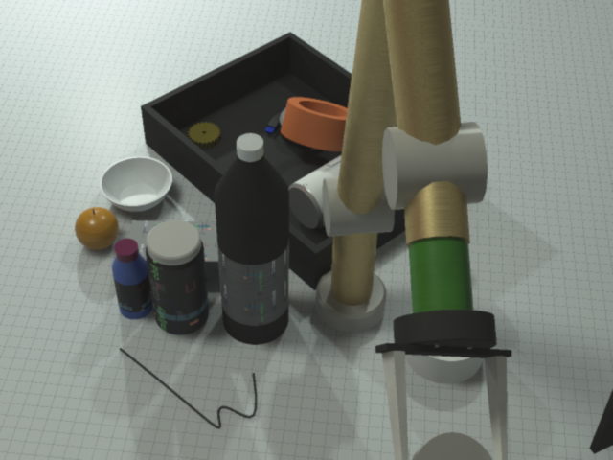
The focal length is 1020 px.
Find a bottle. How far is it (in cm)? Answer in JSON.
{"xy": [131, 280], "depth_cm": 130.3}
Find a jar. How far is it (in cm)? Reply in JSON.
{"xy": [177, 277], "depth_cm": 125.4}
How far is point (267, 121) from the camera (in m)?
1.643
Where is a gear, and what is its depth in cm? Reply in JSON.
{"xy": [204, 134], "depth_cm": 160.0}
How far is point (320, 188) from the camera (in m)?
1.432
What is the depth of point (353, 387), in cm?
128.9
